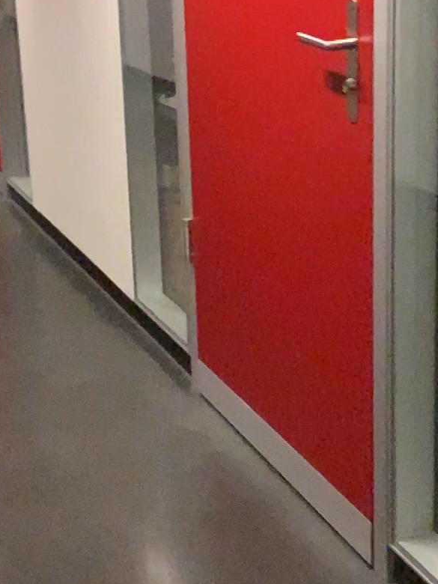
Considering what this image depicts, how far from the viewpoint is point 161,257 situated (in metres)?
3.57

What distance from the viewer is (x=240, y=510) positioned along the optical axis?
2705 mm

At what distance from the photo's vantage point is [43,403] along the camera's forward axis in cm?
324

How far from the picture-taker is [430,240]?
218 centimetres

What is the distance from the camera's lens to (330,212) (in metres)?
2.36

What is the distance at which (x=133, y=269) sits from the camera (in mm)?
3769

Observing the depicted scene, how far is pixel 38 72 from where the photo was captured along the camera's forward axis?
4349 millimetres

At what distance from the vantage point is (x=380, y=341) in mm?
2291
